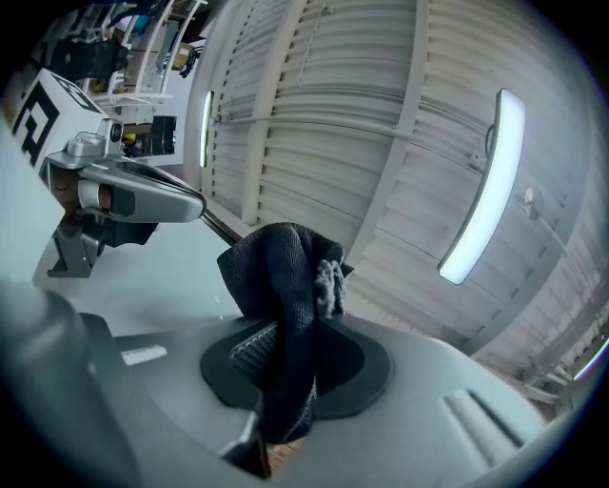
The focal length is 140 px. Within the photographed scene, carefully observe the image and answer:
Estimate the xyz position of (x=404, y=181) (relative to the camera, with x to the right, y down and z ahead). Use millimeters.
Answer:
(719, -415, 843)

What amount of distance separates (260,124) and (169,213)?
1.686 metres

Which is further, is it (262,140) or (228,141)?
(228,141)

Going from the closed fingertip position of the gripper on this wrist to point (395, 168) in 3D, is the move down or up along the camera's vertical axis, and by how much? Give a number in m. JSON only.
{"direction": "up", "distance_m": 0.491}

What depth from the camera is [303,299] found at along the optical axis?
9.0 cm

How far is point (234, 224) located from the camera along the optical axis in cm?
171.3

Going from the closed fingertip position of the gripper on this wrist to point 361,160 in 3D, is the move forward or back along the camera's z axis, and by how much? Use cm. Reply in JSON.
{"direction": "forward", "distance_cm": 87.9}

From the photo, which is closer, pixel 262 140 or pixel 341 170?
pixel 341 170

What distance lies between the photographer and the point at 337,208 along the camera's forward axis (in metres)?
1.233

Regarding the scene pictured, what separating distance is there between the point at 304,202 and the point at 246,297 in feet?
4.510

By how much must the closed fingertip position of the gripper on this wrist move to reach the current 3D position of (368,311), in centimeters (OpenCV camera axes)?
(57.6, 54.5, 98.9)

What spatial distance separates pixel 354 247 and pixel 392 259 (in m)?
0.359

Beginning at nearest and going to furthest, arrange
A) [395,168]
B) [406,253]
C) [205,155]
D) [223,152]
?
[395,168] → [406,253] → [205,155] → [223,152]

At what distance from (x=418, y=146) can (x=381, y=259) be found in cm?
89.8

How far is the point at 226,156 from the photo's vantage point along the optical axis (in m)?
1.891

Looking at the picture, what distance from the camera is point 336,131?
99.8cm

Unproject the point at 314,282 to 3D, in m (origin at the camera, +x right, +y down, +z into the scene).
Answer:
(0.008, 0.028, 0.095)

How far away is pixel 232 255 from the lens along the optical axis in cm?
9.9

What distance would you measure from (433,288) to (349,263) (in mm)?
759

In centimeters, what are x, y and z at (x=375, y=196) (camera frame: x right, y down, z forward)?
(47.5, -28.6, 85.5)

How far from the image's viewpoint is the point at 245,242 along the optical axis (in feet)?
0.340

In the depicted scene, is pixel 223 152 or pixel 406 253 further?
pixel 223 152

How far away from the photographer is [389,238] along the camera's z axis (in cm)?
102.7

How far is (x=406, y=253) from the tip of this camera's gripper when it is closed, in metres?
1.202

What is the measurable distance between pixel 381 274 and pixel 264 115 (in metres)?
1.932

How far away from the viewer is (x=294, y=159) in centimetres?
130.6

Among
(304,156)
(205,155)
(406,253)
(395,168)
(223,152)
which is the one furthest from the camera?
(223,152)
